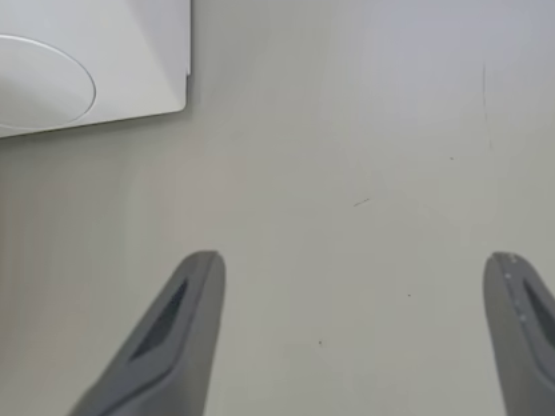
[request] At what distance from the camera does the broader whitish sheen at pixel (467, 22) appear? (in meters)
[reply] Roughly 0.518 meters.
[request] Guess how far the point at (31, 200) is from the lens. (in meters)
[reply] Roughly 0.514 meters.
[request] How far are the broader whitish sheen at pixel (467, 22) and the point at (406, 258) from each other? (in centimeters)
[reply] Roughly 21.2 centimeters.
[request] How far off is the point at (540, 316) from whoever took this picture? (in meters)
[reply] Roughly 0.086 meters.
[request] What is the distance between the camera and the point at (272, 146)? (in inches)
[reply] Roughly 19.6 inches.
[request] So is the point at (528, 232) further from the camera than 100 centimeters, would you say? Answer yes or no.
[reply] No.
